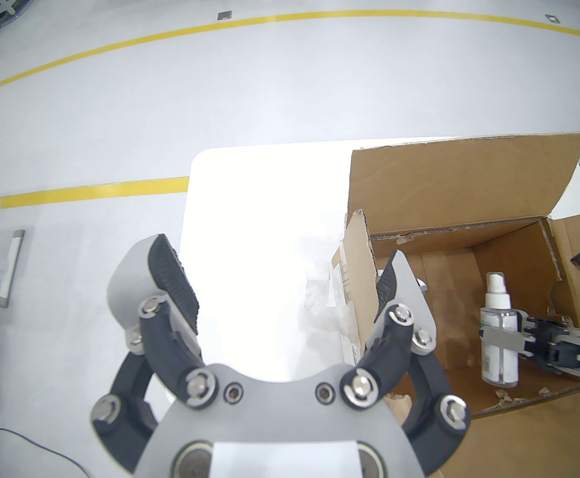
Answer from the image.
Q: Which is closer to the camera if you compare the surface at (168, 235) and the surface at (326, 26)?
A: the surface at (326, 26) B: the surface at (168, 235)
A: B
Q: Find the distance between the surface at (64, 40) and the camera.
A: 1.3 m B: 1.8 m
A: B
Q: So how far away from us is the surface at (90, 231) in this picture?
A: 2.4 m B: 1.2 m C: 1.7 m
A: B
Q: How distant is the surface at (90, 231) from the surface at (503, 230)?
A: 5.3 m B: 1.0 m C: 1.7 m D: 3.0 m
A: C
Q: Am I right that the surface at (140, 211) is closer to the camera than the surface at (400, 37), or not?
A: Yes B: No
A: A
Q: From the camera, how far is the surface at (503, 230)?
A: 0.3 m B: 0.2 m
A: A
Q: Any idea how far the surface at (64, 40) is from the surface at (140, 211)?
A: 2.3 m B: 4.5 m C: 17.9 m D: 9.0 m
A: A
